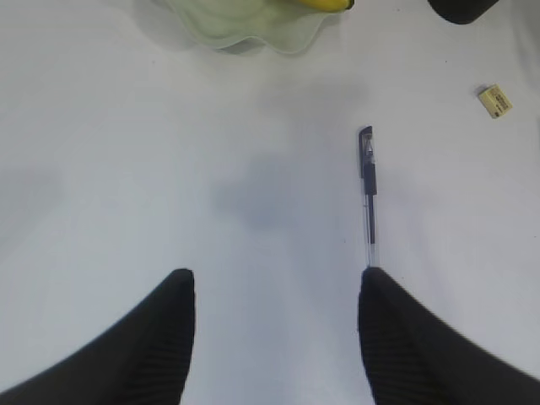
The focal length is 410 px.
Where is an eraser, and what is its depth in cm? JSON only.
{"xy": [495, 100], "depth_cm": 45.2}
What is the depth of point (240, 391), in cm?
32.4
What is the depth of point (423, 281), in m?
0.392
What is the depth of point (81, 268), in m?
0.313
